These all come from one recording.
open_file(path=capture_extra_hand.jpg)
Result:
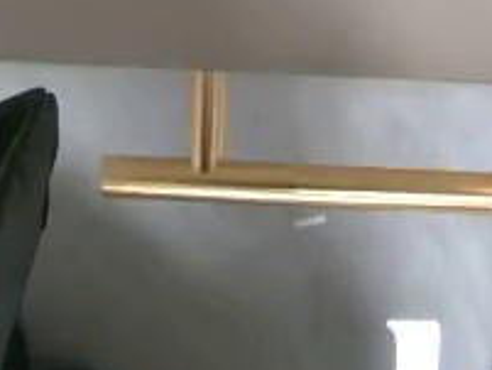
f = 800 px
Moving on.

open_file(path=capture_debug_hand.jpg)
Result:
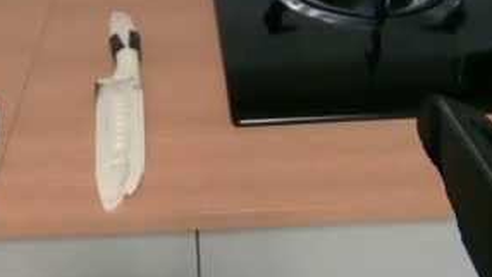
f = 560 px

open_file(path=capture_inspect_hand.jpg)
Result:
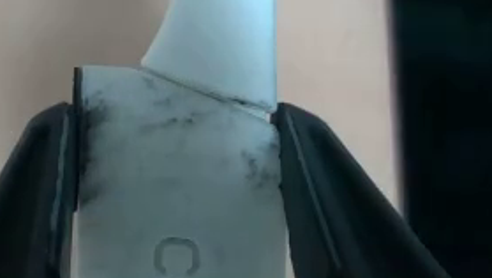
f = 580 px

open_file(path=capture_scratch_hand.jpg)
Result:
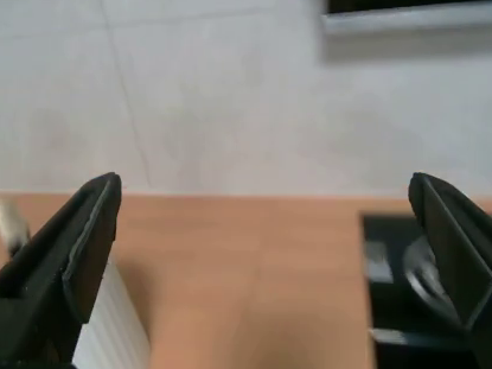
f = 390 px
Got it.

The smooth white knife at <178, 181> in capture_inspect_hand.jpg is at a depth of 12.2 cm.
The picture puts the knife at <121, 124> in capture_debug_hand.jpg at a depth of 42.9 cm.
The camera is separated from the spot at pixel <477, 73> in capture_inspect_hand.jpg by 31.7 cm.
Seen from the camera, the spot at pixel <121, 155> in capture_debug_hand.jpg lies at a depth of 40.9 cm.
